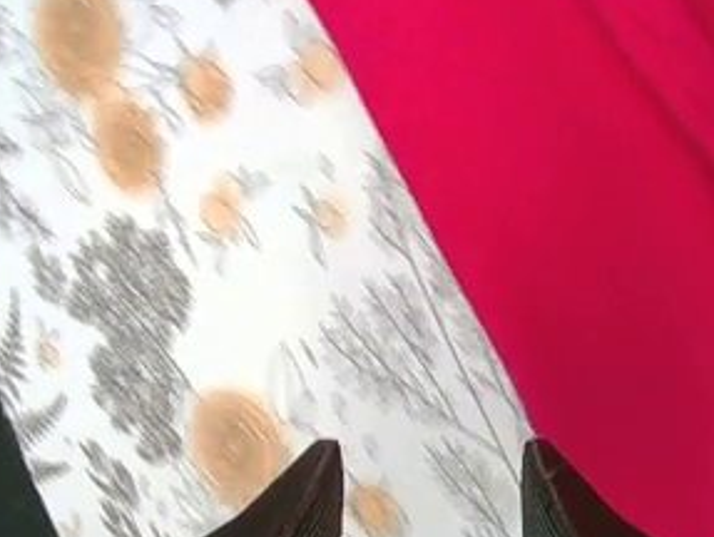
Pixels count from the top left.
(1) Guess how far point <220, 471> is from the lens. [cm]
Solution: 32.9
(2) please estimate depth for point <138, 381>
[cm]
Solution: 34.5
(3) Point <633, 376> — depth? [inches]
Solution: 9.3
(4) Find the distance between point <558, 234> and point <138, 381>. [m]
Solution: 0.169
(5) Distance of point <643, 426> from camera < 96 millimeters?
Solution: Nope
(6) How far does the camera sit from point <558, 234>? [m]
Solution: 0.242
